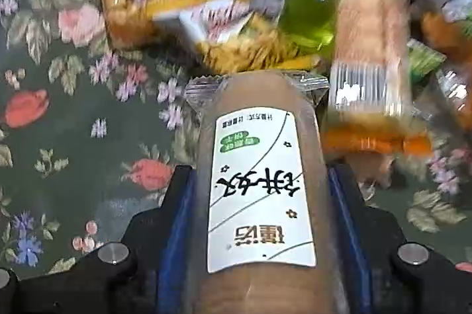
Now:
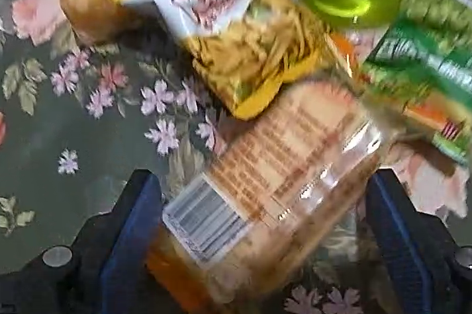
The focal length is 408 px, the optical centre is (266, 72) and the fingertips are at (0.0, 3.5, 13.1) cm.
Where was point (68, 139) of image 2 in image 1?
[99, 113]
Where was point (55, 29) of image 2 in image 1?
[92, 37]
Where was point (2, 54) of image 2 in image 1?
[47, 51]
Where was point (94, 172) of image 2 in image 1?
[119, 136]
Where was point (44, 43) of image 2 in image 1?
[83, 46]
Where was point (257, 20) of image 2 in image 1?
[248, 36]
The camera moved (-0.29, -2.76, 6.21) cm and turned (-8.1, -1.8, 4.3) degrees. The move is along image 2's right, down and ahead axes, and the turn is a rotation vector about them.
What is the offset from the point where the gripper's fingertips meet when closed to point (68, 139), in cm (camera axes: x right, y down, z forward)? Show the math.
Match in image 1: (99, 113)
Lens distortion: large, but it has little effect on this depth
With the camera's turn undone = (99, 113) rotated by (8.1, 1.8, -4.3) degrees = (116, 67)
Disparity in y = 67 - 139 = -72 px
Pixels from centre = 67 - 72 = -5 px
Depth = (focal length * move down - pixels from centre * move ahead) / disparity = (408 * (-2.76) - (-5) * 6.21) / (-72) = (-1126.08 - (-31.05)) / (-72) = -1095.03 / (-72) = 15.2 cm
Right of the camera ≈ -8.1 cm
Down from the camera ≈ 2.8 cm
From the fingertips = (right, down, depth) - fingertips = (-8.1, 2.8, 15.2) - (0.0, 3.5, 13.1) = (-8.1, -0.7, 2.1) cm
Between the fingers? no
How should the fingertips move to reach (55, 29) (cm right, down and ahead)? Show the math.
Match in image 1: (92, 37)
Lens distortion: too large to triangulate
Depth ≈ 17.8 cm
Right of the camera ≈ -10.2 cm
Down from the camera ≈ -2.1 cm
From the fingertips = (right, down, depth) - fingertips = (-10.2, -2.1, 17.8) - (0.0, 3.5, 13.1) = (-10.2, -5.6, 4.7) cm
Between the fingers? no
